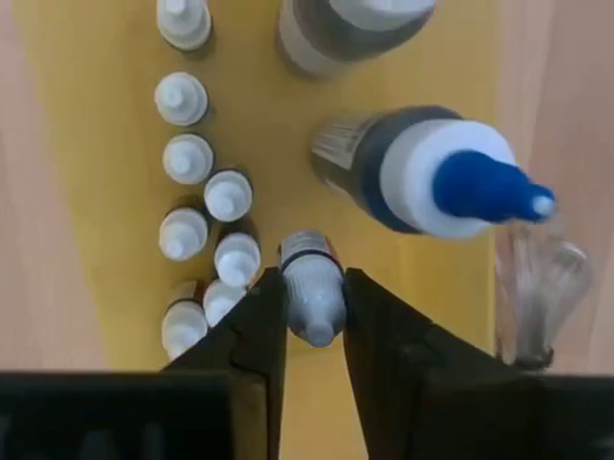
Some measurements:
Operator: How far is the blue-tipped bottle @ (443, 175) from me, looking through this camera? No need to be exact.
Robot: About 0.09 m.
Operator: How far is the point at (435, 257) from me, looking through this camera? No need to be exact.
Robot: About 0.20 m.
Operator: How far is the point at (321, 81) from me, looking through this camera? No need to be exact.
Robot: About 0.19 m.
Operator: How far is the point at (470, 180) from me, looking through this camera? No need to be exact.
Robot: About 0.09 m.
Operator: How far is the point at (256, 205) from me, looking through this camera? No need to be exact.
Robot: About 0.19 m.
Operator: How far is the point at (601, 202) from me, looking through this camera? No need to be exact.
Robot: About 0.22 m.
